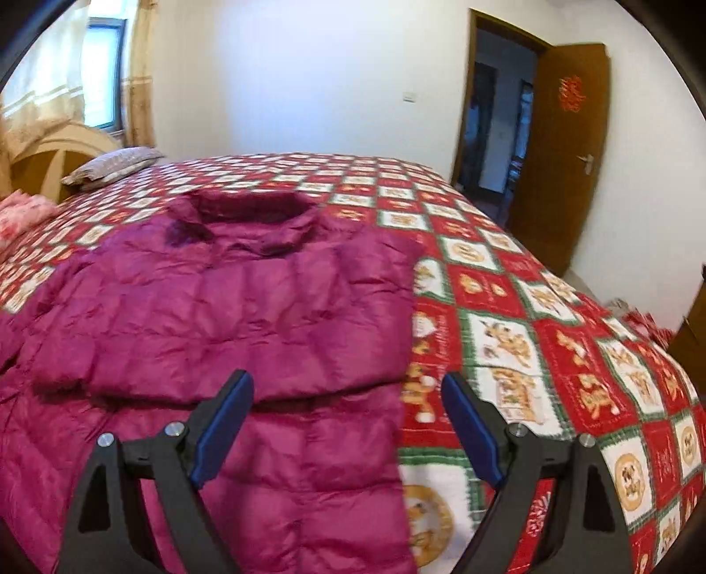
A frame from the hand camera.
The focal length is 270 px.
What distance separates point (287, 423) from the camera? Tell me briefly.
Approximately 13.8 centimetres.
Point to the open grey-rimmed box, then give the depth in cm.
The camera can't see the open grey-rimmed box from here.
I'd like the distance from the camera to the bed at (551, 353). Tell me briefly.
Looks like 20.9 centimetres.
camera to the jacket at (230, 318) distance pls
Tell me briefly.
Estimated at 20.1 centimetres.
